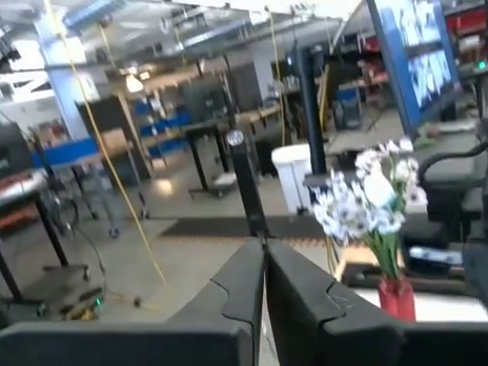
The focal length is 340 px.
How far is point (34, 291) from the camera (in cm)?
289.4
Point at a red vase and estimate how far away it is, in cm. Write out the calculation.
Location: (395, 290)
Edge pixels: (380, 299), (413, 299)
Size in the image = 413 - 380 = 33 px
Real size ~ 5.1 cm
Depth = focal length * real size / size in the image = 340 * 5.1 / 33 = 52.5 cm
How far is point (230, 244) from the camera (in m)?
3.029
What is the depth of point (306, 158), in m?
2.997
